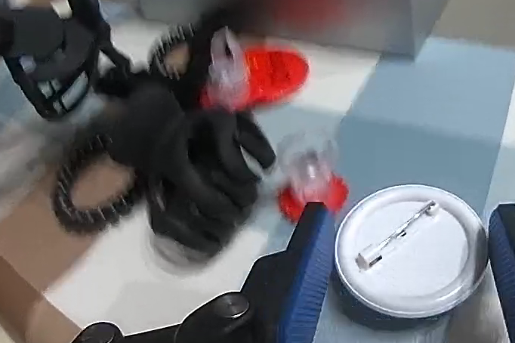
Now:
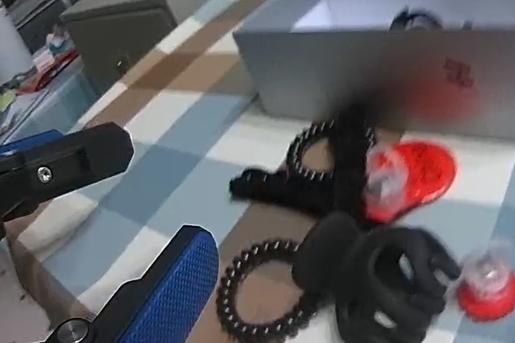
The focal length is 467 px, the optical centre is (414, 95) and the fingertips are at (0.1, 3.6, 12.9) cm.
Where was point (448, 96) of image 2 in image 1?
[313, 1]
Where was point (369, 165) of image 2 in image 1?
[213, 54]
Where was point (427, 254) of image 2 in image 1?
[233, 130]
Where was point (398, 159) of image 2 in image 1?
[240, 50]
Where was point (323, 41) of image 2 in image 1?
out of view
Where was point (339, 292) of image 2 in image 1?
[151, 165]
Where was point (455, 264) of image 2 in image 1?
[270, 150]
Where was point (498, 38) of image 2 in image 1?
out of view
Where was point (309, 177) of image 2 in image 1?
[168, 77]
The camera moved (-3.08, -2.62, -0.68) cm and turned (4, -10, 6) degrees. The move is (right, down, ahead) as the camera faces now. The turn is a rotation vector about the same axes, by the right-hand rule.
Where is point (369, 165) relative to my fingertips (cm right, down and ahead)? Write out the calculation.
Same point in image 1: (213, 54)
Lens distortion: too large to triangulate
Depth by eye ~ 20.4 cm
Right of the camera = (x - centre x) * depth / focal length = (369 - 414) * 20.4 / 467 = -2.0 cm
Down from the camera = (y - centre y) * depth / focal length = (165 - 95) * 20.4 / 467 = 3.1 cm
From the fingertips = (right, down, depth) - fingertips = (-2.0, 3.1, 20.4) - (0.1, 3.6, 12.9) = (-2.1, -0.5, 7.5) cm
Between the fingers? no
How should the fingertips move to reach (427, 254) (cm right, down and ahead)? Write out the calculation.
Same point in image 1: (233, 130)
Lens distortion: too large to triangulate
Depth by eye ~ 14.0 cm
Right of the camera ~ 0.4 cm
Down from the camera ~ 5.0 cm
From the fingertips = (right, down, depth) - fingertips = (0.4, 5.0, 14.0) - (0.1, 3.6, 12.9) = (0.3, 1.4, 1.1) cm
Between the fingers? maybe
